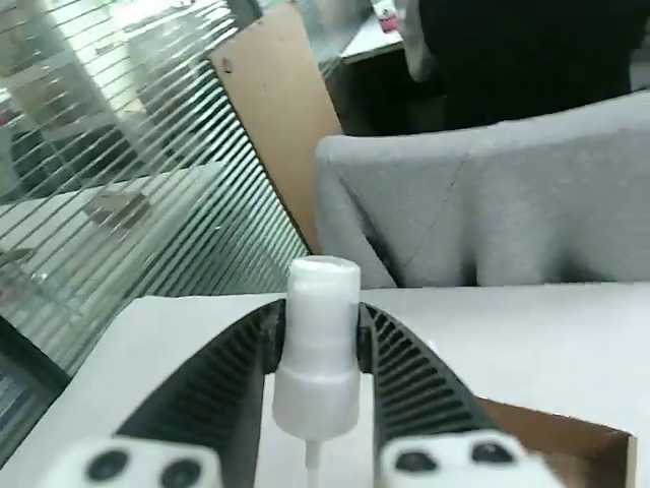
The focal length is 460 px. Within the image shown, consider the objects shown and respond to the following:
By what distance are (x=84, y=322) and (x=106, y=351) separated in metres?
0.083

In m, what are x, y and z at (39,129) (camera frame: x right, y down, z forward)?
(-0.499, -0.194, 0.775)

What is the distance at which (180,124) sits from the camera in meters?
1.071

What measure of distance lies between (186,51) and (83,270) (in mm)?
581

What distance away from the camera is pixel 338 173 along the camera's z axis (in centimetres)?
57.9

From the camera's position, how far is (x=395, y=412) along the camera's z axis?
8.9 cm

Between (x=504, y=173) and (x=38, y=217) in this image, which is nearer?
(x=504, y=173)

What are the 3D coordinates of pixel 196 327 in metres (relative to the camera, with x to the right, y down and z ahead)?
(-0.224, 0.135, 0.743)

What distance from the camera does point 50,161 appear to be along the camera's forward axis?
792mm

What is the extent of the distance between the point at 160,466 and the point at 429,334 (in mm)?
541

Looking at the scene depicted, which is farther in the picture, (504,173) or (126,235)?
(126,235)

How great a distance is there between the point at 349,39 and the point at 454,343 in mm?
1801

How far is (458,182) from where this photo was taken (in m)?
0.516

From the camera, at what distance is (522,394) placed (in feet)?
1.565

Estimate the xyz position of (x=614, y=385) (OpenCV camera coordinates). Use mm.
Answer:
(276, 140, 453)

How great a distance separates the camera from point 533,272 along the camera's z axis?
579 mm

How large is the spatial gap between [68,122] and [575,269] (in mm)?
854

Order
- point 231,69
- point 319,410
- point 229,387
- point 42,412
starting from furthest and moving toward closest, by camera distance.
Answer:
point 231,69 → point 42,412 → point 319,410 → point 229,387

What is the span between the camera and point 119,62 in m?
0.920

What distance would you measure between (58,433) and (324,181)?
528mm

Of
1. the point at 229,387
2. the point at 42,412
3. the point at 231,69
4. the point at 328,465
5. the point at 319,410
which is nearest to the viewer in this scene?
the point at 229,387

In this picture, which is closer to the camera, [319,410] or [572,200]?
[319,410]

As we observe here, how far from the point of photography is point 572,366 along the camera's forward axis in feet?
1.591
